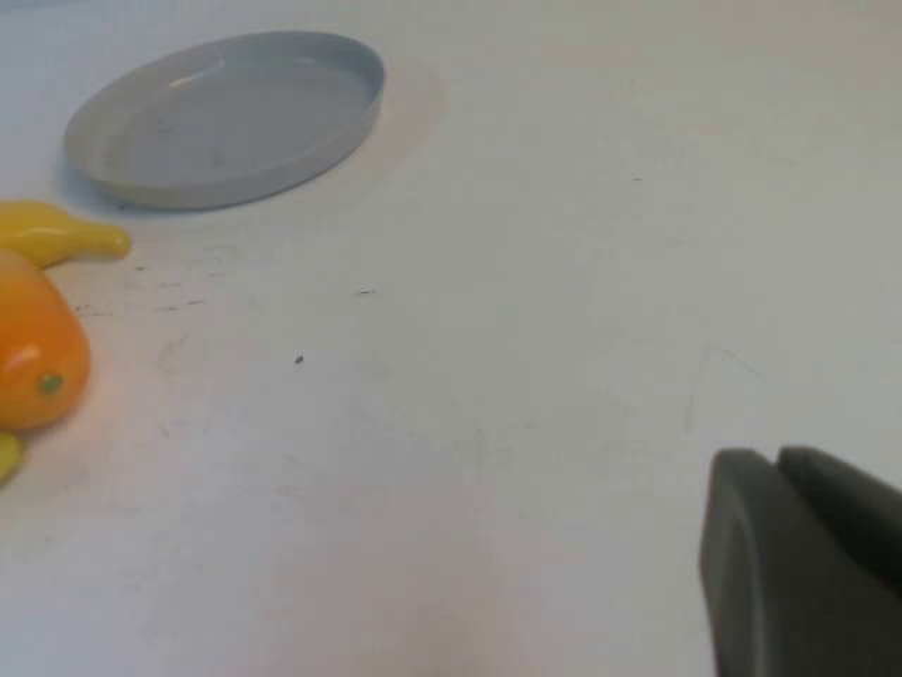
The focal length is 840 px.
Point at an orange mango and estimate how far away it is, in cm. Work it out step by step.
Location: (45, 353)
Endpoints: (45, 277), (45, 423)
Span in the image = 423 - 277 = 146 px
Actual span ≈ 5.6 cm
Distance from the camera = focal length · actual span / span in the image = 840 · 5.6 / 146 = 32.2 cm
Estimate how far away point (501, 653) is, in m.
0.238
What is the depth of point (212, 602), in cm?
25.9
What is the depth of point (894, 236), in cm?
35.9
